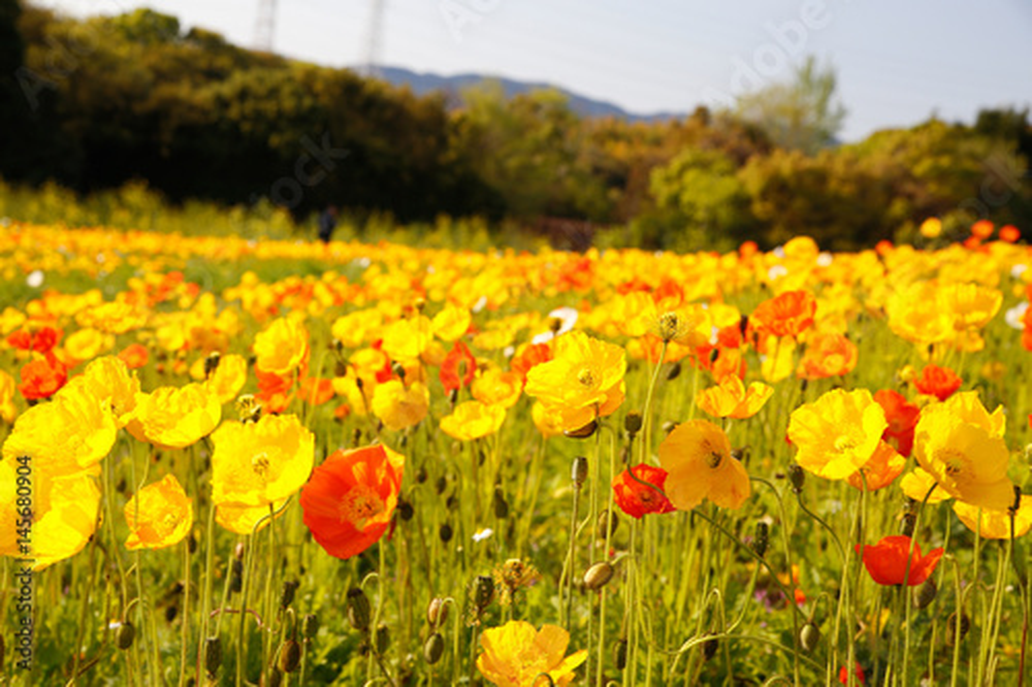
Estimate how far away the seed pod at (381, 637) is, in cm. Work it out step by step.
Endpoints: (382, 624), (382, 654)
True span ~ 3.5 cm
Span in pixels = 654 - 624 = 30 px
Focal length ~ 790 px
Depth = focal length * true span / span in pixels = 790 * 3.5 / 30 = 92.2 cm
